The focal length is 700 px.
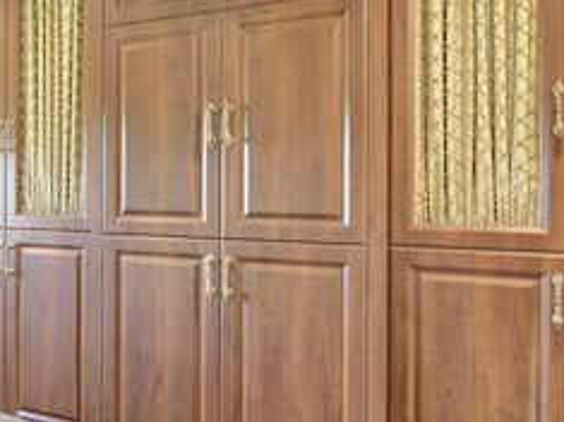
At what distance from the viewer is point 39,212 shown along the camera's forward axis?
3129 mm

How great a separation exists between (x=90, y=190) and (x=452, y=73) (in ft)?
4.86

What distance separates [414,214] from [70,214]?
1443 mm

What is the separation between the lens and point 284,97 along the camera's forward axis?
8.82ft

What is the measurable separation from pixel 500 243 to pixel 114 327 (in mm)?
1497

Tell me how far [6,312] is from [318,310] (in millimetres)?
1505

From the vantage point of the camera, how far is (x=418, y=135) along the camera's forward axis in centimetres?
264

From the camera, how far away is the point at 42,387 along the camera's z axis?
310cm

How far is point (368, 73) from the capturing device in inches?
102

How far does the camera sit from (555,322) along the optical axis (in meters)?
2.52

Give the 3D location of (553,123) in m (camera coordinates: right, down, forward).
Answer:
(0.80, -0.28, 2.50)

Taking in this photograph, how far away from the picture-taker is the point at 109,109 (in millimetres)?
2920

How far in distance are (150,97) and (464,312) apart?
1.41 meters

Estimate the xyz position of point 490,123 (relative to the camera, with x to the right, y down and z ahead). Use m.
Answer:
(0.65, -0.30, 2.59)

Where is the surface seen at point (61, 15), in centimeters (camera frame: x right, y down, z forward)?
(-101, -91, 309)

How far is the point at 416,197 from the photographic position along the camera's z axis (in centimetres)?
264

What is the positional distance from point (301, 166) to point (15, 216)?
4.61 ft

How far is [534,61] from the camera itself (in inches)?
100
